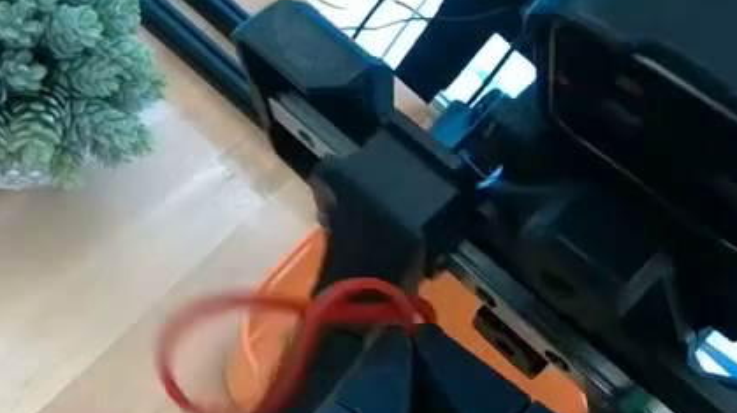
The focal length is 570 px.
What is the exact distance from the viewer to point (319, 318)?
4.57 inches

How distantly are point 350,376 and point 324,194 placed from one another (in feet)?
0.17

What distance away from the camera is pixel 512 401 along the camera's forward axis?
7.2 centimetres

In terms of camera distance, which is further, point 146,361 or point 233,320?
point 233,320

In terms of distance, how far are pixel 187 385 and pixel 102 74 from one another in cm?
17.0

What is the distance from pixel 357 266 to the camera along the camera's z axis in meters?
0.12

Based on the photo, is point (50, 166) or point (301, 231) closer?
point (50, 166)

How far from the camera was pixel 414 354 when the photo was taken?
0.09 metres

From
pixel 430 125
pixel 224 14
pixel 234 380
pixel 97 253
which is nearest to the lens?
pixel 234 380

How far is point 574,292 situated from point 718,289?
0.03 m

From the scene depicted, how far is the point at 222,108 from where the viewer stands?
0.44 metres

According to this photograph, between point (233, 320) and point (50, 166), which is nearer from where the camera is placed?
point (50, 166)

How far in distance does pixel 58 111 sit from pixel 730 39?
25.8cm

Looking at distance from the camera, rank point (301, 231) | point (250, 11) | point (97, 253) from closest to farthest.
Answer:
point (97, 253)
point (301, 231)
point (250, 11)

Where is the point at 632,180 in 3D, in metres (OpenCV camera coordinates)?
(0.046, -0.004, 0.103)

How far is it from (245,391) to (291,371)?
0.634 ft

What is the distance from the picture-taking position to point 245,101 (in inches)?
17.33

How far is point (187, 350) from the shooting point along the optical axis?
12.64 inches

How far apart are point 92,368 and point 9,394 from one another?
0.04 metres

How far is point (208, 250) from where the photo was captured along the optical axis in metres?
0.36

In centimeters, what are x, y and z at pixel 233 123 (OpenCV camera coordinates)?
(-10.3, -6.2, 43.5)

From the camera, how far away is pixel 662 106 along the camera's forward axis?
0.08 m

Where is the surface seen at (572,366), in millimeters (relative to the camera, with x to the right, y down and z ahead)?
(44, 34, 122)
